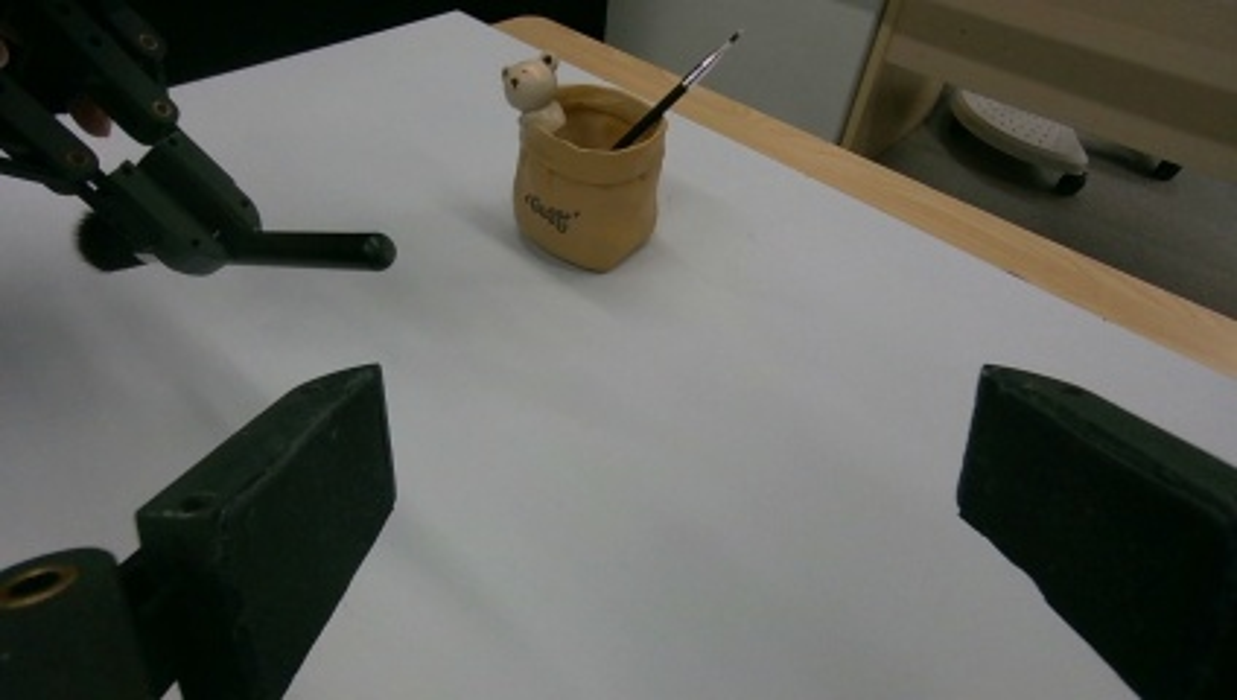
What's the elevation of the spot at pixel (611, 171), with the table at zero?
Around 6.7 centimetres.
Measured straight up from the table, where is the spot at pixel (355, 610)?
Around 0.0 centimetres.
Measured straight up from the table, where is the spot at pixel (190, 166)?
Around 11.4 centimetres.
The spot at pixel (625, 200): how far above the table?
Around 4.7 centimetres.
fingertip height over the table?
Around 14.9 centimetres.
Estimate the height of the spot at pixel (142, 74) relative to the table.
Around 13.7 centimetres.
